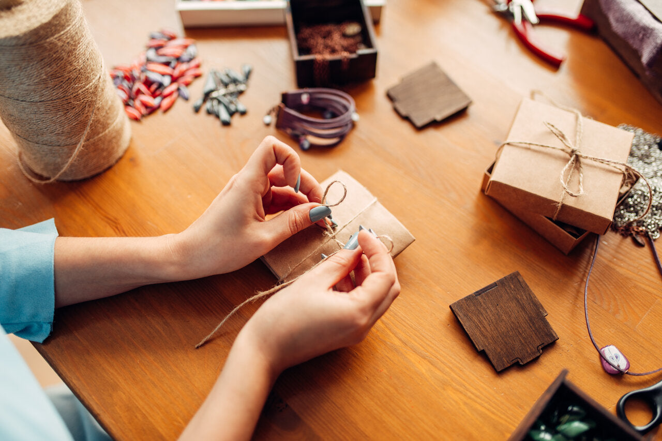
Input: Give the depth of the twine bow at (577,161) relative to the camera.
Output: 40.2cm.
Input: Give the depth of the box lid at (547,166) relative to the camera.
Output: 40.3cm.
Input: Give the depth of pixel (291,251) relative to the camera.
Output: 38.8cm.
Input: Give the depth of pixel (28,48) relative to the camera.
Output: 33.5cm.
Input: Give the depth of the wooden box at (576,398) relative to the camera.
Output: 29.5cm.
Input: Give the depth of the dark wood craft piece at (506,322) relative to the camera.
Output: 37.9cm.
